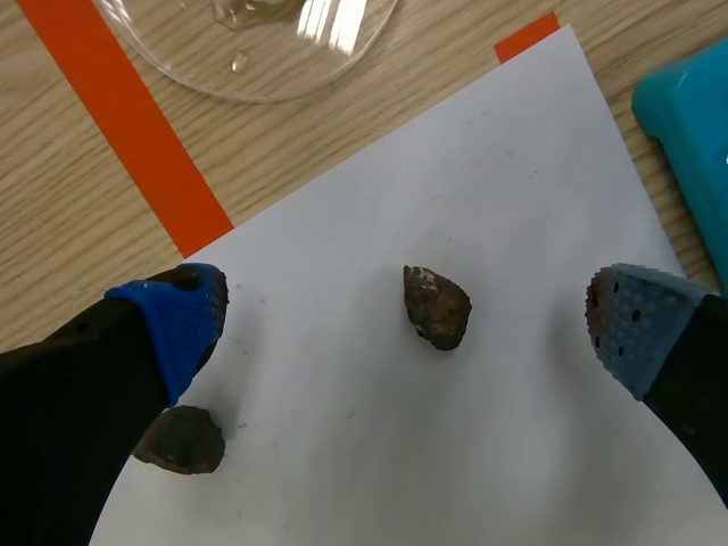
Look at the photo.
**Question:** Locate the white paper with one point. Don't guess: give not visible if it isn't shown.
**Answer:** x=479, y=455

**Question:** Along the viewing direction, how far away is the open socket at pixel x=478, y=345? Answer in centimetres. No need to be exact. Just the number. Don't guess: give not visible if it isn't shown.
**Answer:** not visible

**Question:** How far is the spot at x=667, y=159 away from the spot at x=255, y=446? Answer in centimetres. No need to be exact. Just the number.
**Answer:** 16

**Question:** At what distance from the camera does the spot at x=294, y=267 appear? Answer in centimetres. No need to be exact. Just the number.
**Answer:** 15

